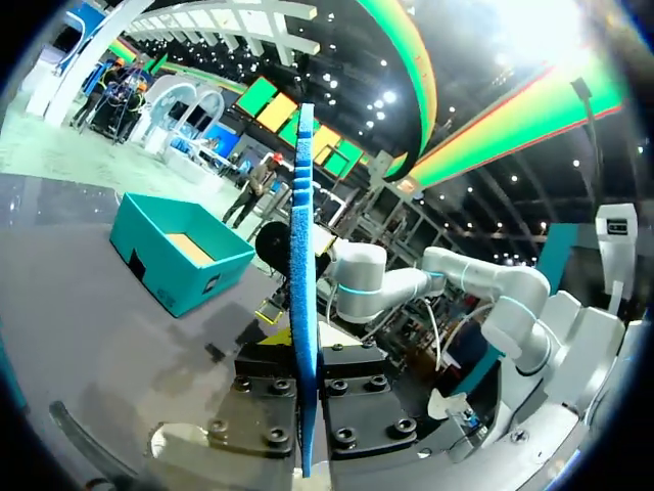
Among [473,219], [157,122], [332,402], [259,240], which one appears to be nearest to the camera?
[332,402]

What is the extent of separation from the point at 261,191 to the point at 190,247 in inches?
132.61

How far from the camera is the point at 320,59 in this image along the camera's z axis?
158.98 inches

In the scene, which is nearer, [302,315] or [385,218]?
[302,315]

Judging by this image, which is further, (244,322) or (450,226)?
(450,226)

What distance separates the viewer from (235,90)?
17.788 feet

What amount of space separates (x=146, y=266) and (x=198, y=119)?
6746 mm

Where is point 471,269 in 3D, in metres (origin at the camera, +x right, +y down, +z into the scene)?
(0.396, 0.064, 0.463)

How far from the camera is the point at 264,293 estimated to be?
0.797m

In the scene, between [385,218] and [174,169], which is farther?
[174,169]

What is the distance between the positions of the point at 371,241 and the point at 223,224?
1948mm

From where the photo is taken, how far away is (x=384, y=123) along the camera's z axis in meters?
4.889

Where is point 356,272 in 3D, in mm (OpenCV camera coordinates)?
(74, 56, 437)

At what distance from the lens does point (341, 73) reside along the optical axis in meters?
4.151

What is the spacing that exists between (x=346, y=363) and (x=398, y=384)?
9.649ft

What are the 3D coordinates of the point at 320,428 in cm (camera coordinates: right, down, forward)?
(0.1, 38.4, 33.4)

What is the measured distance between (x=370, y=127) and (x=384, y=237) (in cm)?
454.7

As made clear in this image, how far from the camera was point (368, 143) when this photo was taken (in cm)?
613.2

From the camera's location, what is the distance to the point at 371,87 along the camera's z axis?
4.068 meters

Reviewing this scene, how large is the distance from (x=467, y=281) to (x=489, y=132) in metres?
4.243

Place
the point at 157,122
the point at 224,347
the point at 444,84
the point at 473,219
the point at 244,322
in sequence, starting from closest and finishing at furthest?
the point at 224,347, the point at 244,322, the point at 444,84, the point at 157,122, the point at 473,219

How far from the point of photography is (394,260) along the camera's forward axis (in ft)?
7.941

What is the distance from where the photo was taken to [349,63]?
12.239ft
